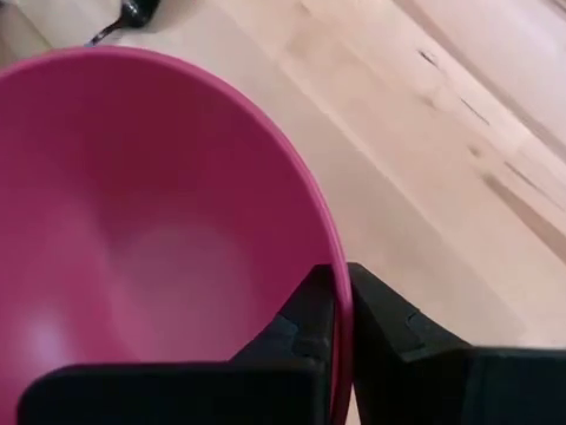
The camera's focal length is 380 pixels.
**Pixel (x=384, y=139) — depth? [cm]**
About 26.3cm.

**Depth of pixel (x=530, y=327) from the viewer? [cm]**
About 23.6cm.

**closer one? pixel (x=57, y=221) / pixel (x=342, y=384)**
Pixel (x=342, y=384).

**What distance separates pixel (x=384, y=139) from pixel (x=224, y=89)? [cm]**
About 18.5cm.

